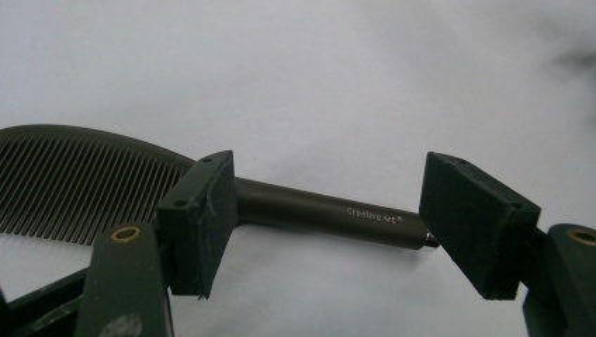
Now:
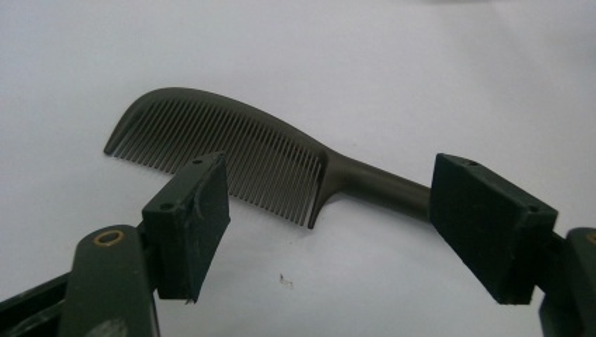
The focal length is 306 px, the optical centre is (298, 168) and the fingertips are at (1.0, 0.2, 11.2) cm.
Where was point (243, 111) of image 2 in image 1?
[115, 144]
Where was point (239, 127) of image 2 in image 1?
[111, 163]
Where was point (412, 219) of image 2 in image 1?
[329, 236]
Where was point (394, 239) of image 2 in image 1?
[307, 259]
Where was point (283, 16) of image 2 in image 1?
[171, 21]
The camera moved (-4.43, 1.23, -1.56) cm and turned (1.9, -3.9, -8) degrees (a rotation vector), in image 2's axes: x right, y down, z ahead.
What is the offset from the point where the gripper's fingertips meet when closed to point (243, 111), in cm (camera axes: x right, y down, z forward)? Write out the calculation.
Same point in image 1: (115, 144)
Lens distortion: small
With the camera's turn undone = (115, 144) rotated by (-1.9, 3.9, 8) degrees = (147, 132)
Parallax in x = 147 − 243 = -96 px
Pixels from centre = 147 − 298 = -151 px
Depth = (focal length × move right − pixels from centre × move ahead) ÷ parallax = (306 × (-4.43) − (-151) × (-1.56)) ÷ (-96) = (-1355.58 − 235.56) ÷ (-96) = -1591.14 ÷ (-96) = 16.6 cm
Right of the camera = (x − centre x) × depth ÷ focal length = (243 − 298) × 16.6 ÷ 306 = -3.0 cm
Down from the camera = (y − centre y) × depth ÷ focal length = (111 − 168) × 16.6 ÷ 306 = -3.1 cm
From the fingertips = (right, down, depth) − fingertips = (-3.0, -3.1, 16.6) − (1.0, 0.2, 11.2) = (-4.0, -3.3, 5.4) cm
Would closing now pinch that exact spot? no
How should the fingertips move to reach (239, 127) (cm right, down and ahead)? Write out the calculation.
Same point in image 1: (111, 163)
Lens distortion: small
With the camera's turn undone = (111, 163) rotated by (-1.9, 3.9, 8) degrees = (140, 150)
Parallax in x = 140 − 239 = -99 px
Pixels from centre = 140 − 298 = -158 px
Depth = (focal length × move right − pixels from centre × move ahead) ÷ parallax = (306 × (-4.43) − (-158) × (-1.56)) ÷ (-99) = (-1355.58 − 246.48) ÷ (-99) = -1602.06 ÷ (-99) = 16.2 cm
Right of the camera = (x − centre x) × depth ÷ focal length = (239 − 298) × 16.2 ÷ 306 = -3.1 cm
Down from the camera = (y − centre y) × depth ÷ focal length = (127 − 168) × 16.2 ÷ 306 = -2.2 cm
From the fingertips = (right, down, depth) − fingertips = (-3.1, -2.2, 16.2) − (1.0, 0.2, 11.2) = (-4.1, -2.4, 5.0) cm
Would closing now pinch that exact spot? no
